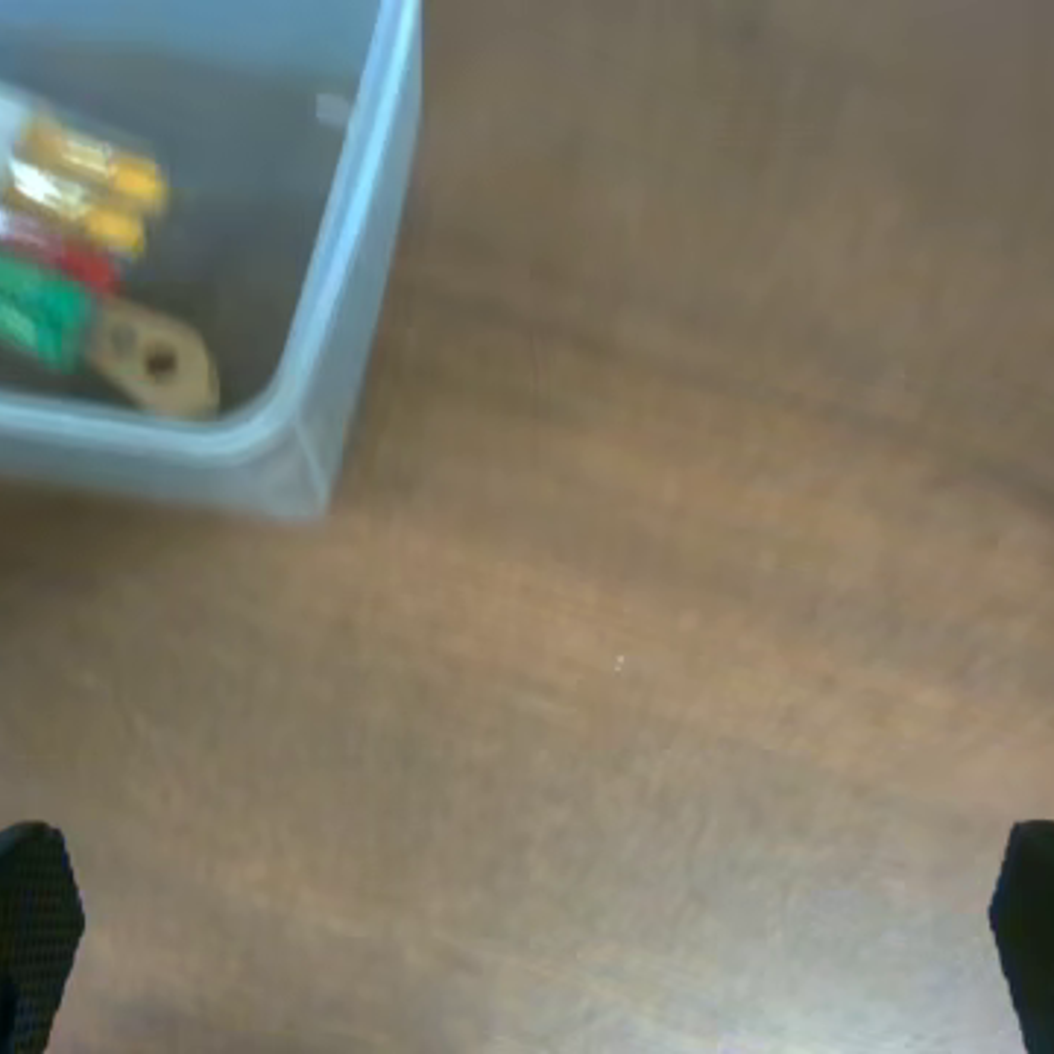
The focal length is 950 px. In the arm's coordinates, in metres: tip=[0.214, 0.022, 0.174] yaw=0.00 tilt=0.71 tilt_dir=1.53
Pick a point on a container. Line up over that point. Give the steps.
Container: pixel (267, 89)
Where the gripper would land: (498, 825)
Error right in the image: about -0.087 m
Error up in the image: about 0.251 m
Image right, in the arm's axes = (cos(yaw), sin(yaw)) = (cos(0.00), sin(0.00)) = (1.000, 0.000)
Image up, in the arm's axes = (-sin(yaw), cos(yaw)) = (0.000, 1.000)
Move = error right * image right + error up * image up = -0.087 * (1.000, 0.000) + 0.251 * (0.000, 1.000) = (-0.087, 0.251) m
New position = tip + move = (0.214, 0.022) + (-0.087, 0.251) = (0.127, 0.273) m
Distance to move = sqrt((-0.087)^2 + 0.251^2) = 0.266 m
Lined up before moving (within 0.02 m)? 0.266 >= 0.02, so no
